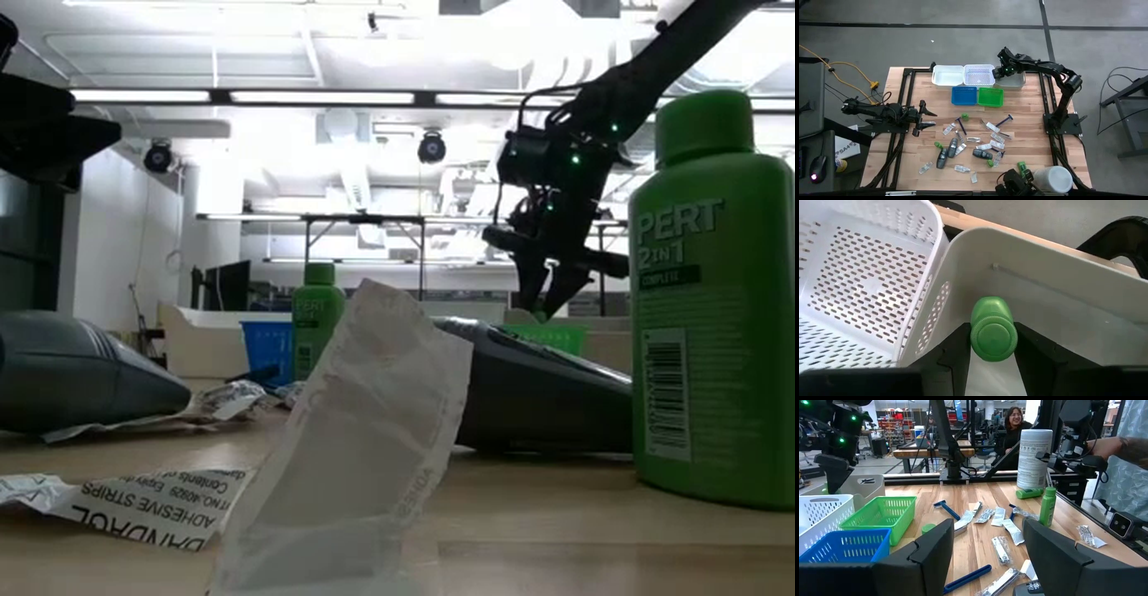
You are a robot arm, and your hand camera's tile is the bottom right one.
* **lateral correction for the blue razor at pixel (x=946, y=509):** left
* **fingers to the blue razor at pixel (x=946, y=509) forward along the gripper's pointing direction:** 37.0 centimetres
